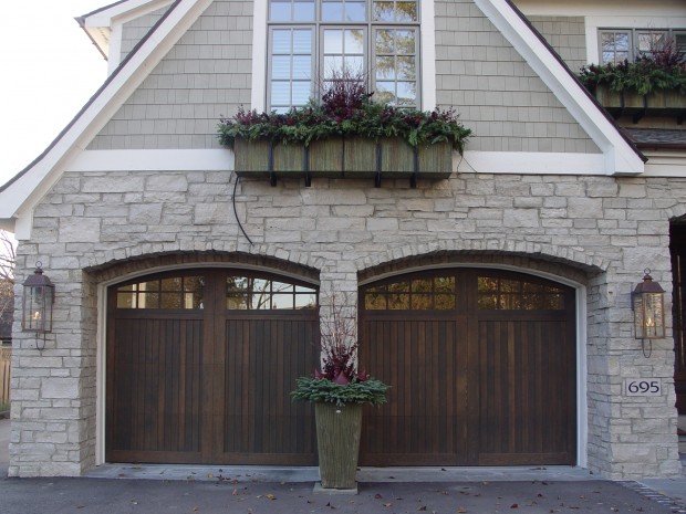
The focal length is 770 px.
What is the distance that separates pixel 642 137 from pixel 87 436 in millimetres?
7409

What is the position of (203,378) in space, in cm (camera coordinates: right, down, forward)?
(-168, 146, 928)

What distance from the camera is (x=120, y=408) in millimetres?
9297

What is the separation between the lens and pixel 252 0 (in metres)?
9.02

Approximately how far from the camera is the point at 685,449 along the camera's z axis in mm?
9625

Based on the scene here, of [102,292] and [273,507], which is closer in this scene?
[273,507]

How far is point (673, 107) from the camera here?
9.86 meters

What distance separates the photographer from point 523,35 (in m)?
8.60

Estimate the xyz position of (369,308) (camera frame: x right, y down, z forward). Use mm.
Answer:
(315, 630, 9367)

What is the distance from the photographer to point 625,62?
10.0 metres

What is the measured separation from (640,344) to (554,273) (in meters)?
1.27

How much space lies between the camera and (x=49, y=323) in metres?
8.59

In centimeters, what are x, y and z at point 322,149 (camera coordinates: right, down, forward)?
(-22, -117, 840)

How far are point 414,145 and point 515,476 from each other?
3886 mm

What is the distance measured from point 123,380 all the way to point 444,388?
387 centimetres

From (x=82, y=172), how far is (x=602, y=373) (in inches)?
248

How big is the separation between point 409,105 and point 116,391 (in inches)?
192

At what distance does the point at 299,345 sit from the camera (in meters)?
9.29

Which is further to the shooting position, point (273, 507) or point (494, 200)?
point (494, 200)

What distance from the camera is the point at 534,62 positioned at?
8766 millimetres
